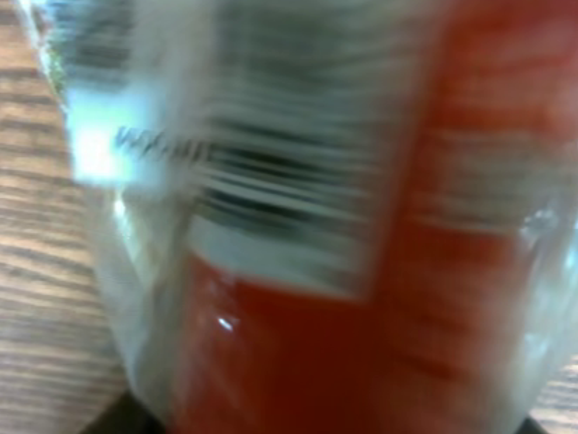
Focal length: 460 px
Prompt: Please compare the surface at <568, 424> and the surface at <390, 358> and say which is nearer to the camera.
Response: the surface at <390, 358>

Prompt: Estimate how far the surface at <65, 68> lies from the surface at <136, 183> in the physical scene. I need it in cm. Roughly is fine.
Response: 3 centimetres

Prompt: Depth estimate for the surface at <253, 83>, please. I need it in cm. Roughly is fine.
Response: 9 centimetres

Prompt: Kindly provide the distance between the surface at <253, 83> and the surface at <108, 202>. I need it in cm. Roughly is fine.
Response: 4 centimetres

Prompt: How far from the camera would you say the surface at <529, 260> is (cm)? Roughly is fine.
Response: 9 centimetres

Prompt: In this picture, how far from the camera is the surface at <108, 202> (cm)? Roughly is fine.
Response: 10 centimetres

